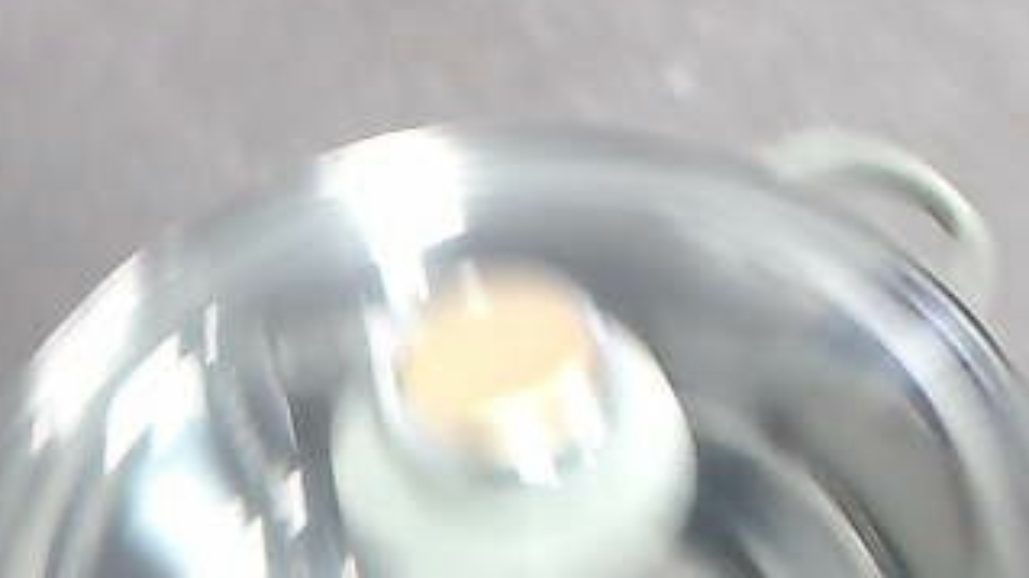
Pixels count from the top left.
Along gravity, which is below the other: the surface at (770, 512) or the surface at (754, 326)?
The surface at (770, 512).
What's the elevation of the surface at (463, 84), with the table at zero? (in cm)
0.0 cm.
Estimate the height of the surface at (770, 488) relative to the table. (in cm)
5.8 cm.
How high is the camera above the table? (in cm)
41.9 cm.
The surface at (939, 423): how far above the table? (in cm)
11.8 cm.
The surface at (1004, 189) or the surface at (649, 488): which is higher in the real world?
The surface at (649, 488).
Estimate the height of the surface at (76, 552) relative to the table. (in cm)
13.3 cm.
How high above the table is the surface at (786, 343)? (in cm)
10.8 cm.
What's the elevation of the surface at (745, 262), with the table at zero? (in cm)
12.5 cm.
